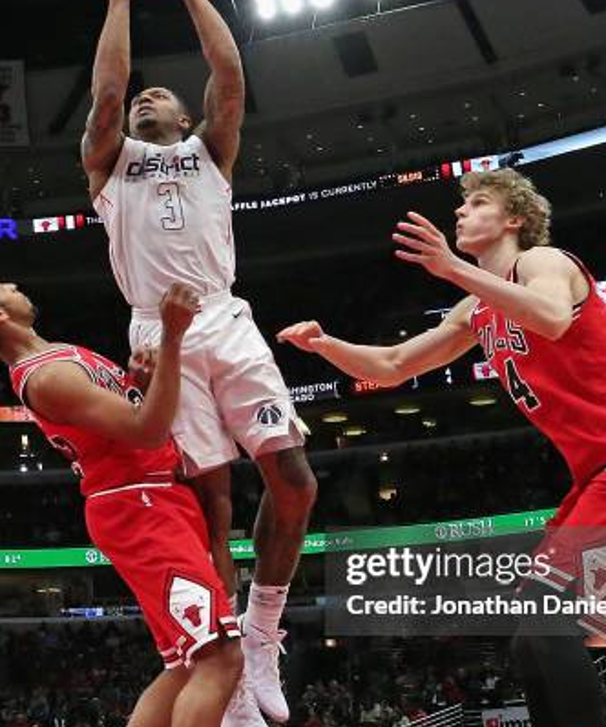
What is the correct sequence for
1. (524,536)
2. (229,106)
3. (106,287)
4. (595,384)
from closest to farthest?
(595,384), (229,106), (524,536), (106,287)

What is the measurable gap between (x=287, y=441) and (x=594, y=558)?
4.65 feet

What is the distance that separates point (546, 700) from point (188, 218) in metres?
2.40

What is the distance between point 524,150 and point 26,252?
47.3 ft

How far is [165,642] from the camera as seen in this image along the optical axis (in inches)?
194

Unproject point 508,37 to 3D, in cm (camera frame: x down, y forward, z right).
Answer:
(-798, 3326, 503)

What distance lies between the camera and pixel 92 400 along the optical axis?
491 cm

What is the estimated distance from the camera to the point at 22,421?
3928 centimetres

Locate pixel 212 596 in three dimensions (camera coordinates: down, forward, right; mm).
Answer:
(839, 4861, -326)

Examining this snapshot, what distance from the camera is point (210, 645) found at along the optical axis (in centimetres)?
483

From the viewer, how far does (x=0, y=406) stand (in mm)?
39047

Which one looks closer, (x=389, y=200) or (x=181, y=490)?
(x=181, y=490)

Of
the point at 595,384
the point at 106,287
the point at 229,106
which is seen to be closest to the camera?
the point at 595,384

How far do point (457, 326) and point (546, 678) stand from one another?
152 cm

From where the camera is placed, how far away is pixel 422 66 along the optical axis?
3415 cm

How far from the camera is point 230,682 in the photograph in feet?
15.9

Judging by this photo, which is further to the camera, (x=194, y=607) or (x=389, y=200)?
(x=389, y=200)

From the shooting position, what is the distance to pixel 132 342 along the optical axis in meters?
5.60

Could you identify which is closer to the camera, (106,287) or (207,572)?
(207,572)

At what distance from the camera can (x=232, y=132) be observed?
18.9ft

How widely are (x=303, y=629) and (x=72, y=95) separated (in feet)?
51.1

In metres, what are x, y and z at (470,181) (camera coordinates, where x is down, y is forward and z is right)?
(-0.70, 5.25, 0.65)

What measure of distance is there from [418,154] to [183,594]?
3269 cm
